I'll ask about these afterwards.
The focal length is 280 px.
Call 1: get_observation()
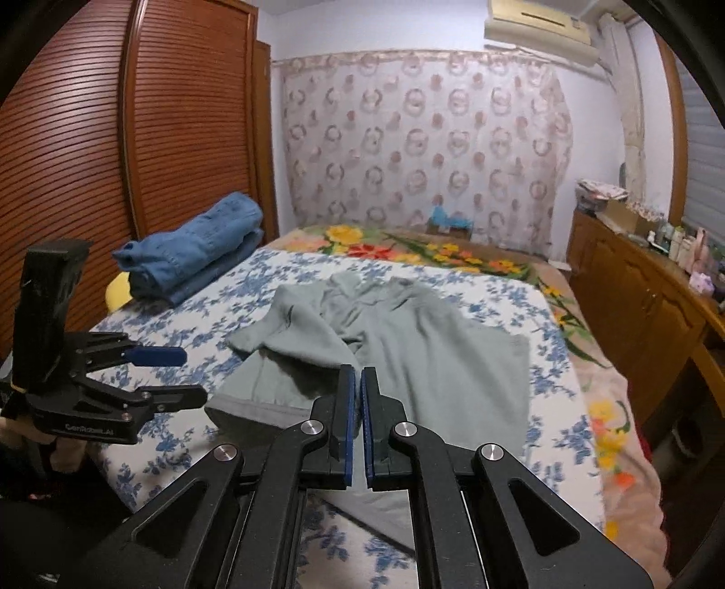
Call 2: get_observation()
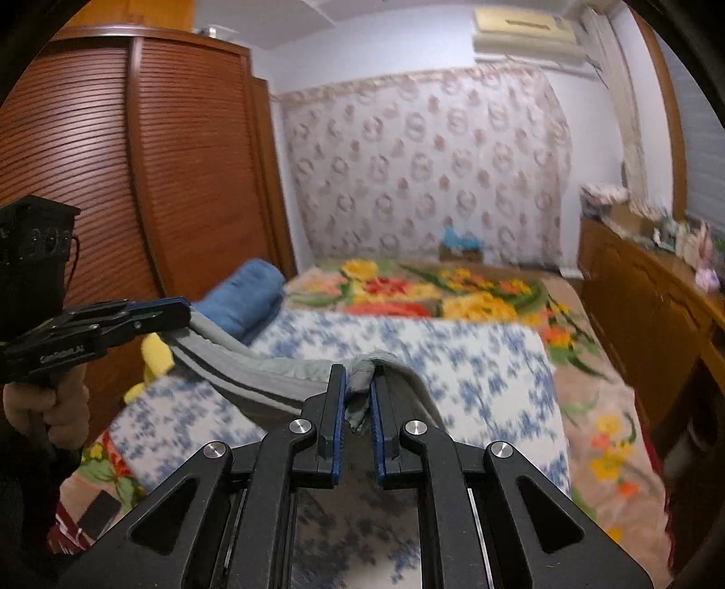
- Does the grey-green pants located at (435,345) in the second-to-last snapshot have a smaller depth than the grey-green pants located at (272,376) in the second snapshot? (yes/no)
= No
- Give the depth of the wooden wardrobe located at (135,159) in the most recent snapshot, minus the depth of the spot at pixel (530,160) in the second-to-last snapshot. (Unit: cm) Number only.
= -85
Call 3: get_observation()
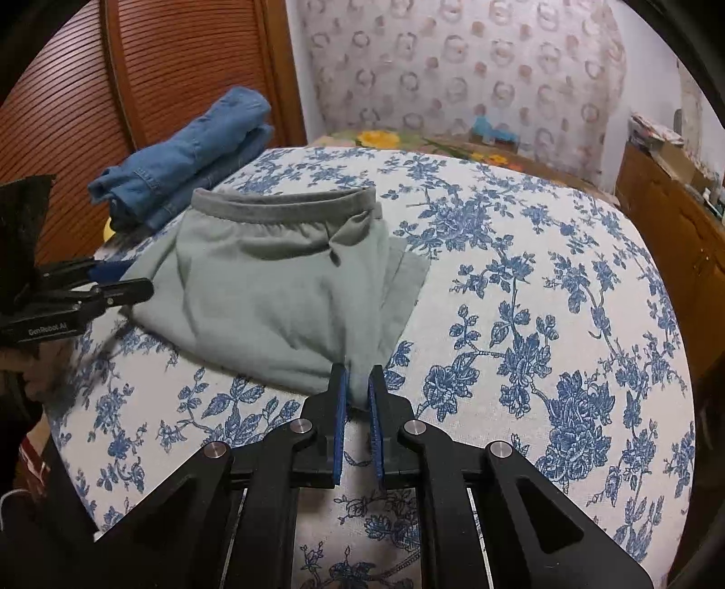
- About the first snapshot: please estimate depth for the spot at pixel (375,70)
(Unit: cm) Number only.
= 156
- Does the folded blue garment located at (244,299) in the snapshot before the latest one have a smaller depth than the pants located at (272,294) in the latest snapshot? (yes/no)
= No
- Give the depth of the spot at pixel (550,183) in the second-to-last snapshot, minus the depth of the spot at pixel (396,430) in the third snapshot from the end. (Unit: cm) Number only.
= 145
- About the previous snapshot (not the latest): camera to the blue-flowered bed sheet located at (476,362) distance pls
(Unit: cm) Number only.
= 40
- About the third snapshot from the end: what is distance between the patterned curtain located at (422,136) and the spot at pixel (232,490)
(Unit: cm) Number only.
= 217
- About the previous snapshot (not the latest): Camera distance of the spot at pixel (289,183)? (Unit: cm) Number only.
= 228
